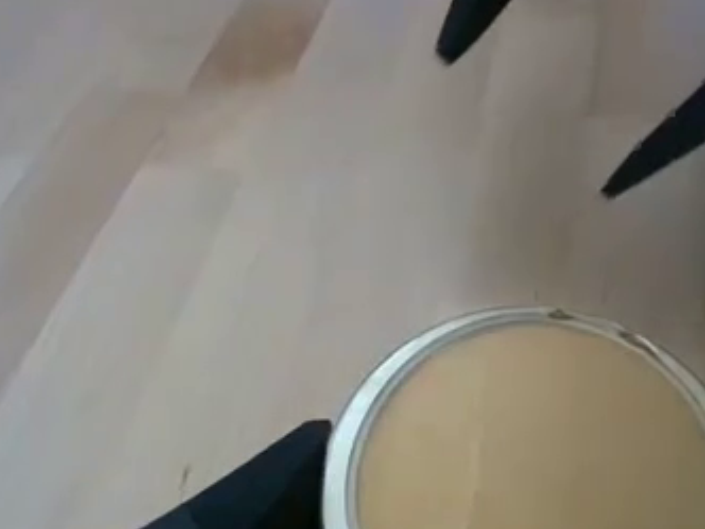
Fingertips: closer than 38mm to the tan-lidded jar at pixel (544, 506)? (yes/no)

Yes

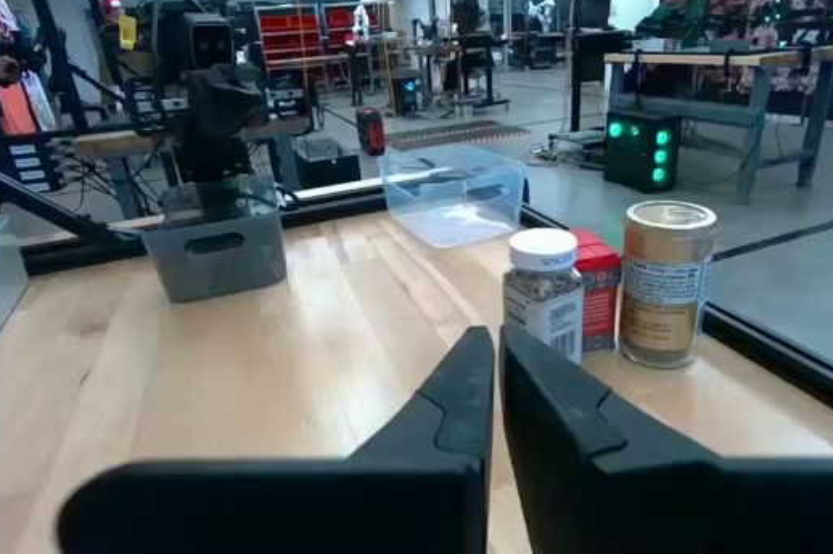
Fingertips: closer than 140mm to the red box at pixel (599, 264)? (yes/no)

No

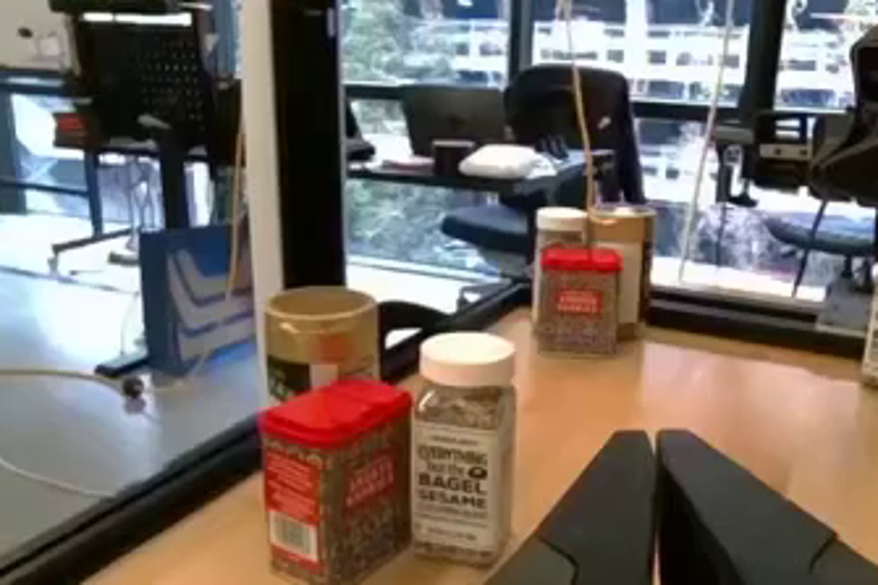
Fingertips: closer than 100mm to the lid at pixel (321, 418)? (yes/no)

No

